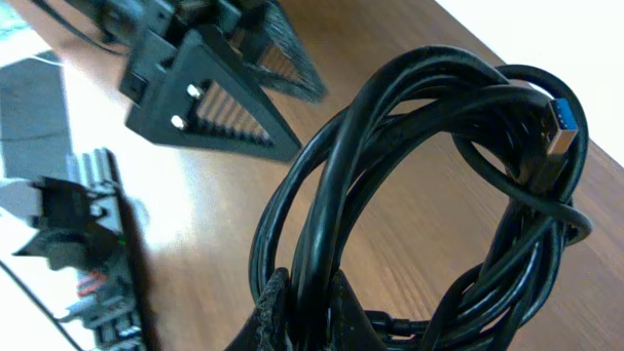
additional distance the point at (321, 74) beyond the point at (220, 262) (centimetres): 16.7
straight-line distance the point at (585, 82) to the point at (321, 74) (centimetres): 44.0
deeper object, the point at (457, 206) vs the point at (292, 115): point at (292, 115)
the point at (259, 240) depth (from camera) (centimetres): 12.7
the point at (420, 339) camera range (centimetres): 13.6
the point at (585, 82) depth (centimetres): 52.4
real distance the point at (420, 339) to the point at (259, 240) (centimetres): 7.7
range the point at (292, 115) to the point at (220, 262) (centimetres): 28.4
